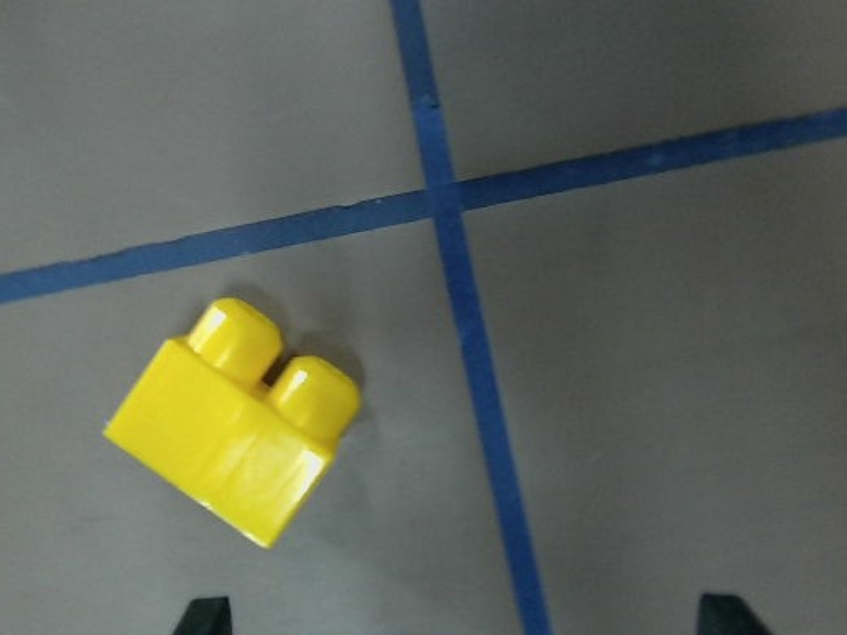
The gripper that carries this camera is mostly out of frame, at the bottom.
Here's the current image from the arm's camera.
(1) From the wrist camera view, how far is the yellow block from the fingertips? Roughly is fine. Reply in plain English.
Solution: Estimated at 10cm.
